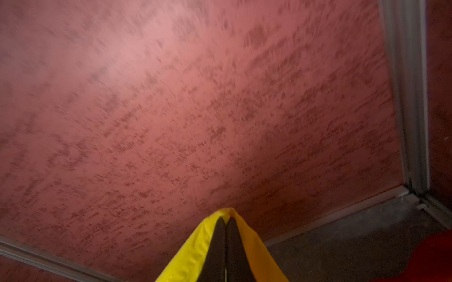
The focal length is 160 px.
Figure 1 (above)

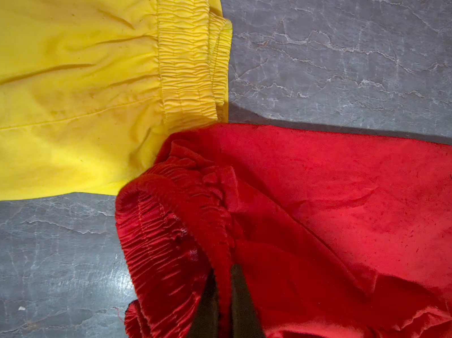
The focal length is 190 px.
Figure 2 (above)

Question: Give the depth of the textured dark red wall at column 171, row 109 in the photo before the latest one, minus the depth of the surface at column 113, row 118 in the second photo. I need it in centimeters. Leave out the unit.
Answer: 16.6

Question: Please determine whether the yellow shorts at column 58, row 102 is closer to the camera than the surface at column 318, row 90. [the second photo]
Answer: yes

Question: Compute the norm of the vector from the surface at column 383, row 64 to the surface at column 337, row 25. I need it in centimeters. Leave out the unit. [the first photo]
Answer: 13.0

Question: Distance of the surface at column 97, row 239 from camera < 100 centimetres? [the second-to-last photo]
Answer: yes

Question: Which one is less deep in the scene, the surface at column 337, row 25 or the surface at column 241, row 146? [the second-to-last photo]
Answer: surface at column 337, row 25

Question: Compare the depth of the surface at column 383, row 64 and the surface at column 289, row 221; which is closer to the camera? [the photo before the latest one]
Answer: surface at column 383, row 64

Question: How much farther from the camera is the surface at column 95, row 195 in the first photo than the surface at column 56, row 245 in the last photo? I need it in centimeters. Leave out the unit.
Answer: 23.9

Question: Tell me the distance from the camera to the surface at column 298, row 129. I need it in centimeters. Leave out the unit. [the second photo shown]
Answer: 22.8

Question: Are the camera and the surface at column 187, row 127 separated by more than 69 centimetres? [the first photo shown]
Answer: no

